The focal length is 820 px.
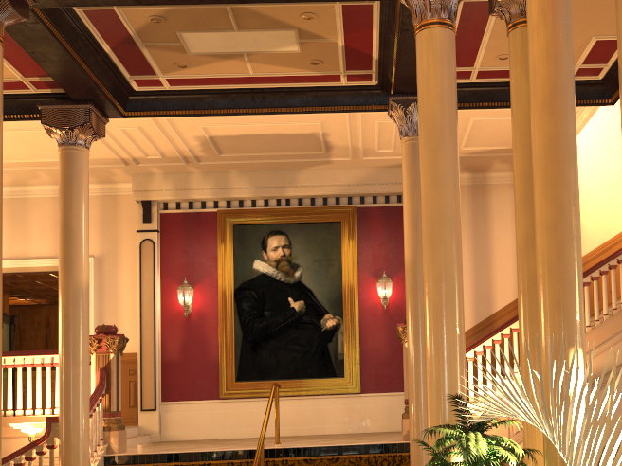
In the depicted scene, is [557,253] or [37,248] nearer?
[557,253]

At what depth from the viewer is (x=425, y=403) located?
387 inches

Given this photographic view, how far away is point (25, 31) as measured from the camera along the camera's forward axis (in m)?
8.87

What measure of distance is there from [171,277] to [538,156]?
1013 centimetres

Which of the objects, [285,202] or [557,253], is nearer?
[557,253]

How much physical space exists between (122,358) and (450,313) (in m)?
9.81

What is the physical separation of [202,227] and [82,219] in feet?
16.3

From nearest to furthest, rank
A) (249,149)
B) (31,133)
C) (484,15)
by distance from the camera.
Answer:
(484,15) < (31,133) < (249,149)

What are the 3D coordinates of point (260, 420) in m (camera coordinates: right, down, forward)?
(-0.87, 3.37, 14.76)

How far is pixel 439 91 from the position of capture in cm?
727

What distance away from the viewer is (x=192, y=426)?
14.8m

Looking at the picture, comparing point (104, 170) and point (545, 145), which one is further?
point (104, 170)

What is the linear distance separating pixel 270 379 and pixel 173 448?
3.18 m

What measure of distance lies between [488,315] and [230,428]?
5.14 meters

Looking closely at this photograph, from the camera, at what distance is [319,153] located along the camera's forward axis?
564 inches

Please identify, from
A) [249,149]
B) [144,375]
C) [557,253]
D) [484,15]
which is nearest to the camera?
[557,253]

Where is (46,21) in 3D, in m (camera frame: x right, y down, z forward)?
(-2.57, -2.02, 8.77)

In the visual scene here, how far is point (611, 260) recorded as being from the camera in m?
11.3

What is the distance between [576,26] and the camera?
934 cm

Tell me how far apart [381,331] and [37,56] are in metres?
7.81

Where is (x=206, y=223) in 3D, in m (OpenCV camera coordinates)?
(-1.89, -0.15, 15.58)

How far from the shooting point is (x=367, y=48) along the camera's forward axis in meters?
9.96

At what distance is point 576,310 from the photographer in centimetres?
601
